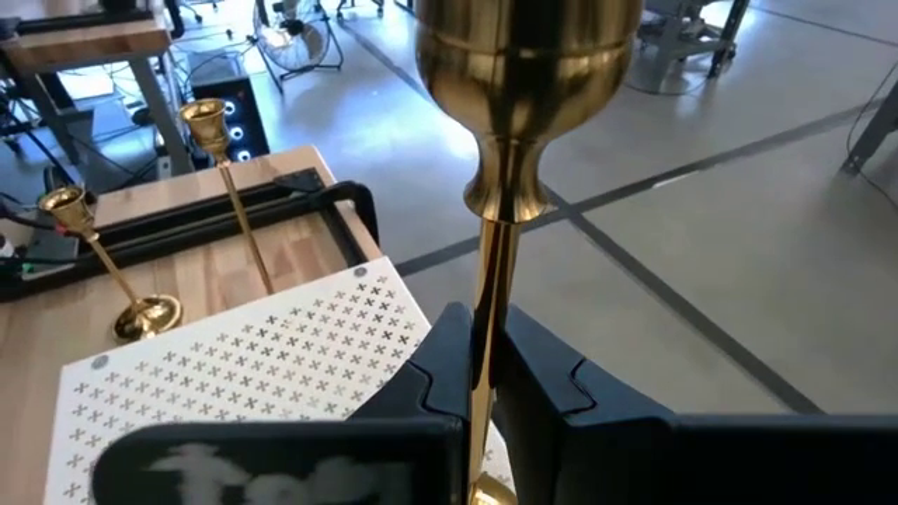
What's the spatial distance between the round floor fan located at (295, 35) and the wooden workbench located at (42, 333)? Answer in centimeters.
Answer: 306.0 cm
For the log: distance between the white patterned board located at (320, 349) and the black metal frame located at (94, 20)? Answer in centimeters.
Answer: 149.2 cm
